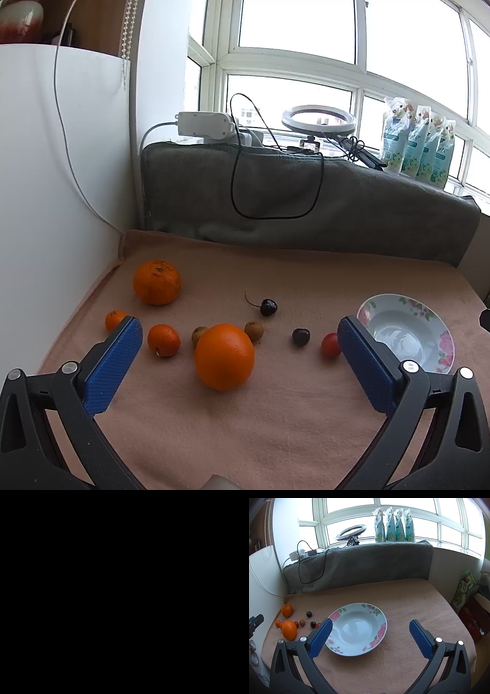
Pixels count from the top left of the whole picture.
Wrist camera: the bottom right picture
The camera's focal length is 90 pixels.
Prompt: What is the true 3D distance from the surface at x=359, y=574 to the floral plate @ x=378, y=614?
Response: ~0.206 meters

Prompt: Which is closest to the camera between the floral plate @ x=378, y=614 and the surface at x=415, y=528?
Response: the floral plate @ x=378, y=614

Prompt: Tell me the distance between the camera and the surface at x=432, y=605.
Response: ~0.280 meters

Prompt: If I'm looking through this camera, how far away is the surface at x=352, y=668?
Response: ~0.159 meters

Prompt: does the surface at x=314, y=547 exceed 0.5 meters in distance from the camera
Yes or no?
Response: yes

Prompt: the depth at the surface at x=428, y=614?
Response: ~0.254 meters

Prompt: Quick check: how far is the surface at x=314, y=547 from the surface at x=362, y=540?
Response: ~0.576 meters

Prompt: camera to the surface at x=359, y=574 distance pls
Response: ~0.393 meters

